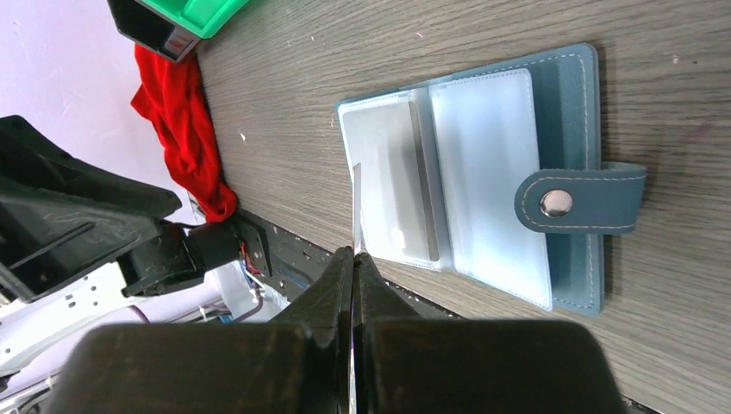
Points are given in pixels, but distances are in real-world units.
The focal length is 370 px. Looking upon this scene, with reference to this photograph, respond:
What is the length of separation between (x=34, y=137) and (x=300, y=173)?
7.26 inches

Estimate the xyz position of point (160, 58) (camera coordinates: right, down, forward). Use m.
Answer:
(-0.234, -0.179, 0.431)

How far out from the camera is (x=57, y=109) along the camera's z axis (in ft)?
2.01

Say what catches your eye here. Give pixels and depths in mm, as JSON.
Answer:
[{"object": "greyish card", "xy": [392, 185], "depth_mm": 205}, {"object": "slate-blue card holder", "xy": [483, 172], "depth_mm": 161}]

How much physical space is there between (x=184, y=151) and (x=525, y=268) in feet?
1.54

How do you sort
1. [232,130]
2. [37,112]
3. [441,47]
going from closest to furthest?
1. [441,47]
2. [232,130]
3. [37,112]

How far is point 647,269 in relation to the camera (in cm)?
13.3

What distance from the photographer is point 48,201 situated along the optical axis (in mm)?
203

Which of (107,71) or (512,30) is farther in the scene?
(107,71)

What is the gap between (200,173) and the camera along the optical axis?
20.36 inches

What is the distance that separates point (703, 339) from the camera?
12.7 centimetres

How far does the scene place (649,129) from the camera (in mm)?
120

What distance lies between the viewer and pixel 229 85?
0.40m

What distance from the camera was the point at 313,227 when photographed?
13.67 inches

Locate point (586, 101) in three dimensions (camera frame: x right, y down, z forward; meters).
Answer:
(0.076, -0.037, 0.125)

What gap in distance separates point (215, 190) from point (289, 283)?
0.588 ft

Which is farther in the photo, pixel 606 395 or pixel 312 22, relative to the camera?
pixel 312 22
